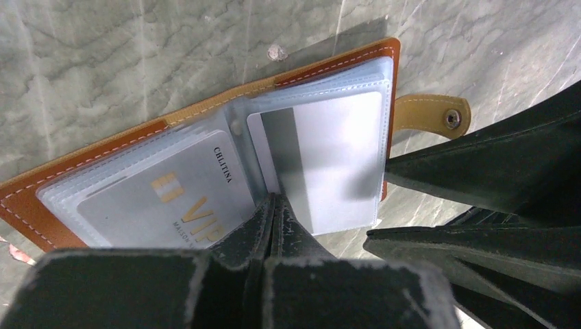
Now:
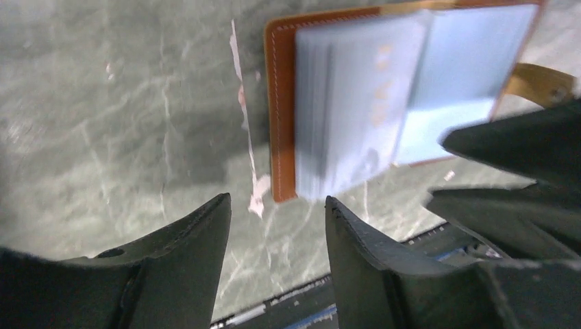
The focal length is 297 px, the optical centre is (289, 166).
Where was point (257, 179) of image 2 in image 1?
hidden
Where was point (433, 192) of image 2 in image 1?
moved
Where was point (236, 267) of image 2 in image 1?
out of view
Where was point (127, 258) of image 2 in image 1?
on the gripper
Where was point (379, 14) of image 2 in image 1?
[166, 128]
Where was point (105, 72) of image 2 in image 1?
out of view
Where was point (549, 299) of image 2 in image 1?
on the gripper
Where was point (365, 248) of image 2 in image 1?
on the gripper
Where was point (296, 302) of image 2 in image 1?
out of view
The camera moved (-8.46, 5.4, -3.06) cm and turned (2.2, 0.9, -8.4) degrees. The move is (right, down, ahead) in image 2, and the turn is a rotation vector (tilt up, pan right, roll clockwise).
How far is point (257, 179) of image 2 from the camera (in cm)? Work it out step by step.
In image 1: hidden, so can't triangulate
Estimated depth ~ 17.0 cm
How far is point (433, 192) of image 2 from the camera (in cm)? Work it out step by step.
In image 1: it moved, so can't triangulate
Estimated depth ~ 13.4 cm
